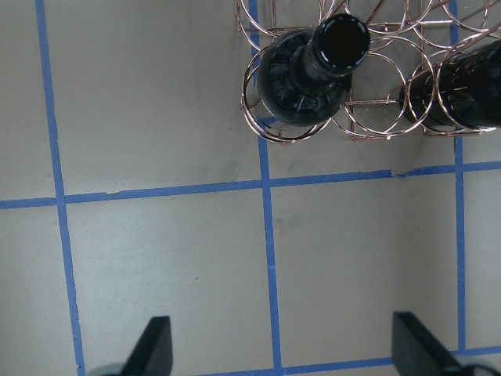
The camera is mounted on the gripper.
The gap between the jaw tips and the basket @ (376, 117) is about 33.6cm.
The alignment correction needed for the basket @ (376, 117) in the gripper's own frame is 13.5cm to the right and 11.7cm up.
